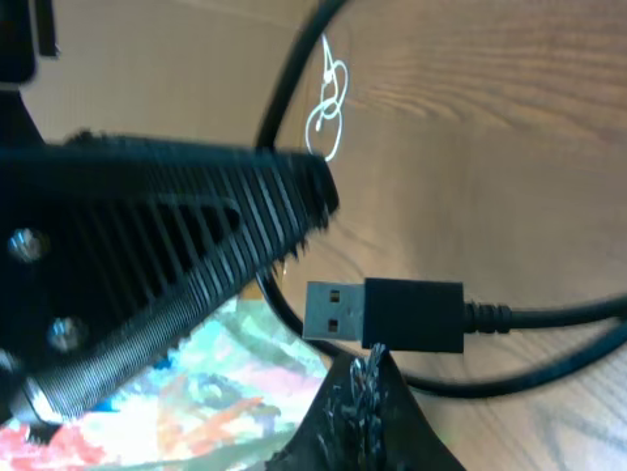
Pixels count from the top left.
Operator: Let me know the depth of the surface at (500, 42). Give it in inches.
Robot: 14.7 in.
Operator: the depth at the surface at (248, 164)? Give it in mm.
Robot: 86 mm.
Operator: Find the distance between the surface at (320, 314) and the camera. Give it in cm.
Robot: 10.8 cm.
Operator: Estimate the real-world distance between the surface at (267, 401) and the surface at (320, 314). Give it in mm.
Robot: 1096 mm.
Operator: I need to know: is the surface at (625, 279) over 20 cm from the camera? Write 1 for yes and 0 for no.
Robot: 1
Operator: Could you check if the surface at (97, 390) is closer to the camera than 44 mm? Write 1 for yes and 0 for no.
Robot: 0
